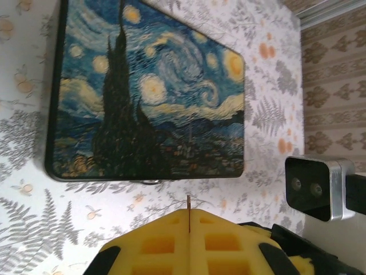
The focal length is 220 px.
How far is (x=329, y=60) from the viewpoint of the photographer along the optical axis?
0.67 meters

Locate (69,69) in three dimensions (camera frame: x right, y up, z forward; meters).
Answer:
(-0.091, 0.053, 0.175)

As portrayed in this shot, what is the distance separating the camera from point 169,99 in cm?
23.6

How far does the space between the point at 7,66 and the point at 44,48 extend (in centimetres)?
4.0

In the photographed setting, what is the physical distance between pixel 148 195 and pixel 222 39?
1.065 feet

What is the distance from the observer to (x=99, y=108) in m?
0.19

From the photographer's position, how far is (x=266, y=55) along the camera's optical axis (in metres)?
0.54

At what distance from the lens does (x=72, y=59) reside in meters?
0.18

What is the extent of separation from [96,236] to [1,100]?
0.577 feet

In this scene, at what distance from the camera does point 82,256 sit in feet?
0.82

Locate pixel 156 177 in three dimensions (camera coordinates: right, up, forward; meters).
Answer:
(-0.028, -0.039, 0.221)

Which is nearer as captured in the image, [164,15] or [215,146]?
[164,15]

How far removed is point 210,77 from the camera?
0.28 meters

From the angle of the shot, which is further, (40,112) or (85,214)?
(85,214)

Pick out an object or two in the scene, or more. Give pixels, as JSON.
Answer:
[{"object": "key", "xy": [188, 206]}]

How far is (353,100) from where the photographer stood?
2.011 ft

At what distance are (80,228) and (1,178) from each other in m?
0.09

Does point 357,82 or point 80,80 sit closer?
point 80,80
